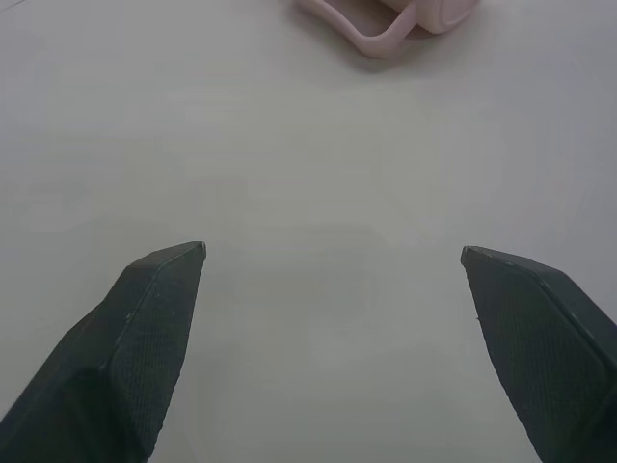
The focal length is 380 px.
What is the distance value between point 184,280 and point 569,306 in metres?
0.076

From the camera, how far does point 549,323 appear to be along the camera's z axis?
0.219 feet

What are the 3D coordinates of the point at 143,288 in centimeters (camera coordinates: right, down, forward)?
(-2.9, 1.0, 6.7)

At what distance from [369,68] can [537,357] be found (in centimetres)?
17.7

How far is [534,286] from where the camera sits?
6.9cm

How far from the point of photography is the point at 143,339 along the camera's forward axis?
6.5 centimetres

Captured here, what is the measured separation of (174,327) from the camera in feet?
0.258

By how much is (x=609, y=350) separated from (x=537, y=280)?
0.051 ft

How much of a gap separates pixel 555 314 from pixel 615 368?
0.012m

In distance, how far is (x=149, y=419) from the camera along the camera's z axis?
0.066 metres

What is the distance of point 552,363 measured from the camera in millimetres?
64

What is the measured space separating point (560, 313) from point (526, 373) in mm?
14

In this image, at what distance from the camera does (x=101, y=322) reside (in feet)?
0.200

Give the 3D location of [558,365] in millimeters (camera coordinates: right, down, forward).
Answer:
(42, 22, 63)

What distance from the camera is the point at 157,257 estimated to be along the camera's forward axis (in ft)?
0.267

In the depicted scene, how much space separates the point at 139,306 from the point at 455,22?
225 millimetres

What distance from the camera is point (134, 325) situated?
0.062 metres

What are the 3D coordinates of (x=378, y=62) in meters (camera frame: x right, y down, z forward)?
(0.038, -0.093, 0.206)
